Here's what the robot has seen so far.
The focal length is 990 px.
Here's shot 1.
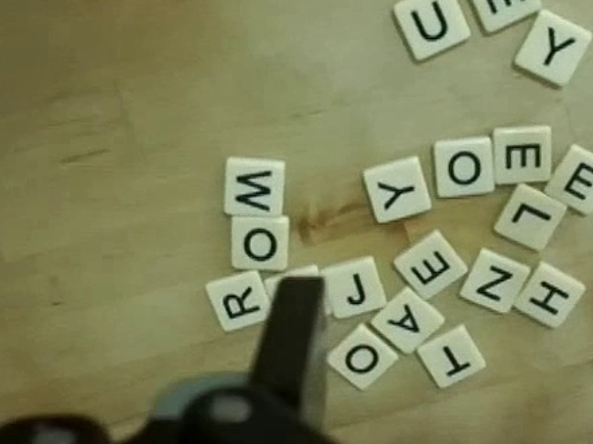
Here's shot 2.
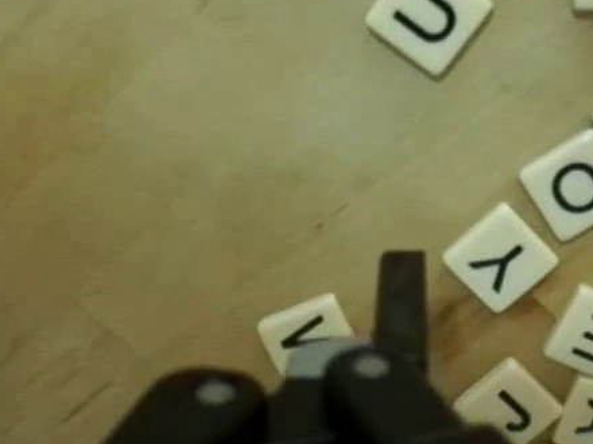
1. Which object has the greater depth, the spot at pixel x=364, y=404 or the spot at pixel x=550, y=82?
The spot at pixel x=550, y=82.
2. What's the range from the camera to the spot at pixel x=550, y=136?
Roughly 0.204 m.
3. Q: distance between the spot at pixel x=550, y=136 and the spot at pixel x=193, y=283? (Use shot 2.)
Roughly 0.084 m.
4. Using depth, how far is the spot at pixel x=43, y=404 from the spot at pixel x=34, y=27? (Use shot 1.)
Roughly 0.133 m.
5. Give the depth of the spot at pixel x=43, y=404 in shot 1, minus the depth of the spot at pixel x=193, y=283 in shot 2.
0.137 m.
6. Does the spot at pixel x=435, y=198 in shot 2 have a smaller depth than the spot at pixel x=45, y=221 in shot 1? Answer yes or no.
Yes.
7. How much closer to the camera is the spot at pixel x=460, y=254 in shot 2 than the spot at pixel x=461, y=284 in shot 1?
0.123 m.
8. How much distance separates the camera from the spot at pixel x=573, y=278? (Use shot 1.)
Roughly 0.330 m.
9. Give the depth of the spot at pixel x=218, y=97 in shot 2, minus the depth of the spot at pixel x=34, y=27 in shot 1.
-0.105 m.
